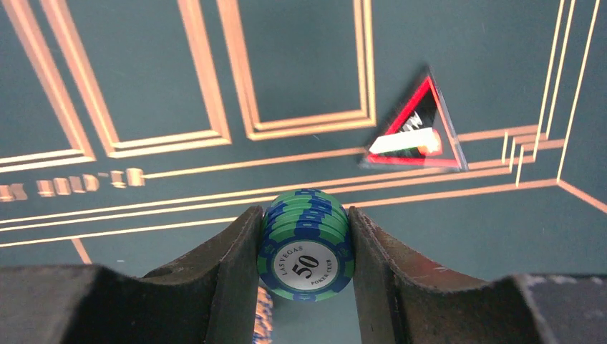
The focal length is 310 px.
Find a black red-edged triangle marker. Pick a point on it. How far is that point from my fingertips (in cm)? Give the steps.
Where the fingertips would meet: at (305, 231), depth: about 14.8 cm
Black red-edged triangle marker: at (418, 143), depth: about 19.1 cm
Forward = object depth - fingertip depth = 19.1 - 14.8 = 4.3 cm
Right of the fingertips: about 6.9 cm
Down from the fingertips: about -4.6 cm
Straight-line distance = sqrt(forward^2 + right^2 + down^2) = sqrt(4.3^2 + 6.9^2 + (-4.6)^2) = 9.3 cm
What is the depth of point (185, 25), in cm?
16.8
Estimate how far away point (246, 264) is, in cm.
10.2
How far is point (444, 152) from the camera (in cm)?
19.2
